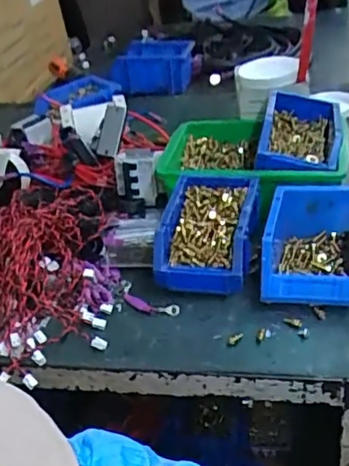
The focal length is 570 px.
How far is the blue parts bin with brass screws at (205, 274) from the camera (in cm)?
69.2
